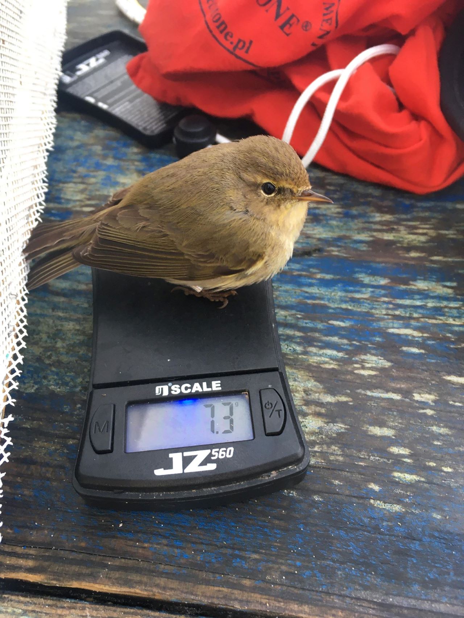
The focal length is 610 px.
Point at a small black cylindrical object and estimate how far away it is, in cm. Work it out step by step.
Location: (193, 134)
Edges: (175, 149), (210, 121)
Size in pixels = √((210 - 175)² + (149 - 121)²) = 45 px
Actual size ≈ 1.9 cm
Depth = focal length · actual size / size in pixels = 610 · 1.9 / 45 = 25.8 cm
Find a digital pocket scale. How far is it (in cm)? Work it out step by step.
Location: (185, 400)
Edges: (148, 279), (217, 504)
Size in pixels = √((217 - 148)² + (504 - 279)²) = 235 px
Actual size ≈ 7.2 cm
Depth = focal length · actual size / size in pixels = 610 · 7.2 / 235 = 18.7 cm
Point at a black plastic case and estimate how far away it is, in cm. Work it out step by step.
Location: (115, 88)
Edges: (71, 49), (168, 140)
Size in pixels = √((168 - 71)² + (140 - 49)²) = 133 px
Actual size ≈ 6.3 cm
Depth = focal length · actual size / size in pixels = 610 · 6.3 / 133 = 28.9 cm
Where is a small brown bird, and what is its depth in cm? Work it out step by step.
Location: (190, 222)
Edges: (29, 259), (329, 200)
Size in pixels = √((329 - 29)² + (259 - 200)²) = 306 px
Actual size ≈ 11.2 cm
Depth = focal length · actual size / size in pixels = 610 · 11.2 / 306 = 22.3 cm
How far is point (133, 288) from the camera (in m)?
0.222
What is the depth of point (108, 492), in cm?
17.4
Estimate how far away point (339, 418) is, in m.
0.198
